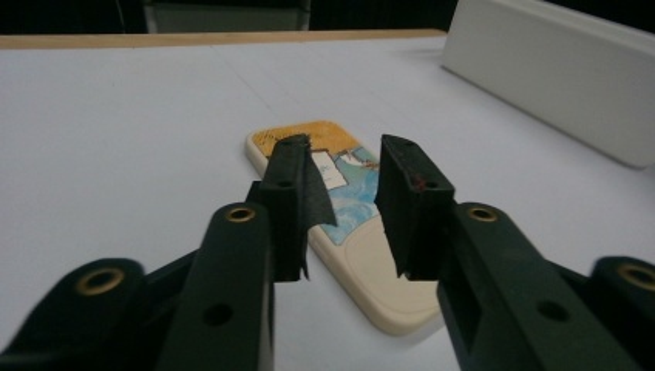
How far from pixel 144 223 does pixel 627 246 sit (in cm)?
31.5

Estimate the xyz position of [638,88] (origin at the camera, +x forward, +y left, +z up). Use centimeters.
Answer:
(29.5, -27.5, 8.6)

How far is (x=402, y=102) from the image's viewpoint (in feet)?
1.161

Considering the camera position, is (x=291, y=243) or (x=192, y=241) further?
(x=192, y=241)

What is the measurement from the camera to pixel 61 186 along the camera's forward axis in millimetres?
189

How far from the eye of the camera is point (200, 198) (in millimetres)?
201

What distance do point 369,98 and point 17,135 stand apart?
0.933ft

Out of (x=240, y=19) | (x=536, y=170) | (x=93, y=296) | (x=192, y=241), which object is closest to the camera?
(x=93, y=296)

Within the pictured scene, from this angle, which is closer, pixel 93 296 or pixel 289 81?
pixel 93 296

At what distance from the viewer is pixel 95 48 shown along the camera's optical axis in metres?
0.331

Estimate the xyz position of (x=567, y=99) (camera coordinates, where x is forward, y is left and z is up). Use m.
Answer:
(0.343, -0.247, 0.089)

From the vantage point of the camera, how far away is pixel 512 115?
1.242ft

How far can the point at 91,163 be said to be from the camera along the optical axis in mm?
207

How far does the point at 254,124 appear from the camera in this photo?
274 mm

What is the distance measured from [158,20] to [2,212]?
1629mm

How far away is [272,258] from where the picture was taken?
0.075 metres

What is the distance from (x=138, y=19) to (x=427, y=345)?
1.765 m
